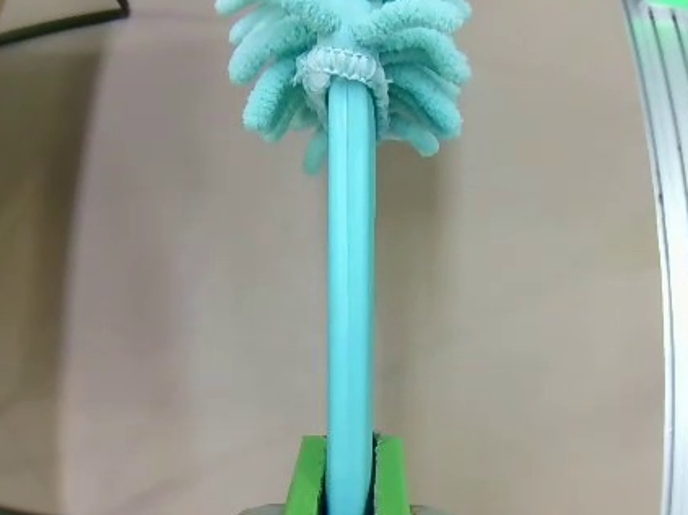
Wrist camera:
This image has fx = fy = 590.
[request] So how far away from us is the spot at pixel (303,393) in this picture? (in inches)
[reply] Estimated at 14.1 in.
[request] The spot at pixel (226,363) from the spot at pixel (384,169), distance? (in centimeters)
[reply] Estimated: 16.3 cm.
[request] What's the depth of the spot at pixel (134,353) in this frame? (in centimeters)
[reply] I'd say 37.3 cm.
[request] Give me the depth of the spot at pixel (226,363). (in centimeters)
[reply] I'd say 36.7 cm.
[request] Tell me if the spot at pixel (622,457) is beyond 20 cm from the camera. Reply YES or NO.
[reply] YES
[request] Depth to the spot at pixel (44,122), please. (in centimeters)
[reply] 42.2 cm.
